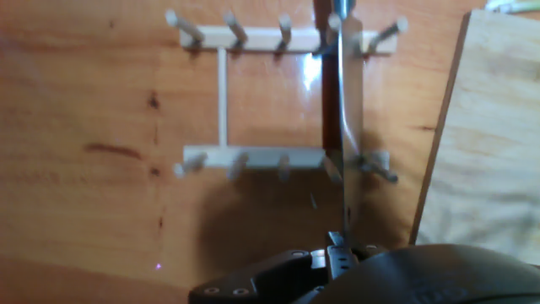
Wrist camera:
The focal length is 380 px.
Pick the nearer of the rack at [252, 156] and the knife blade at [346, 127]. the knife blade
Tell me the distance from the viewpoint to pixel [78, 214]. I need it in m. 0.429 m
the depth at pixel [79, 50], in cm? 40.2 cm
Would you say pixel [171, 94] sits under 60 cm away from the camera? yes
